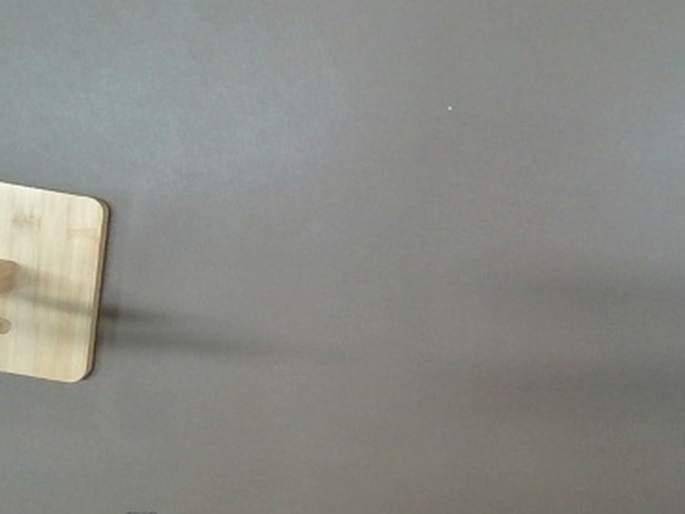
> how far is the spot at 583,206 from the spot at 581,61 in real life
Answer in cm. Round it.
12 centimeters
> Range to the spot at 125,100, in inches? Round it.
24 inches
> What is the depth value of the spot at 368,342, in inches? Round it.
24 inches
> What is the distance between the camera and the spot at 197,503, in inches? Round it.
25 inches
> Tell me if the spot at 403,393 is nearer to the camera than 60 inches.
yes
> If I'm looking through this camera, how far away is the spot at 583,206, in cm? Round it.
60 centimeters
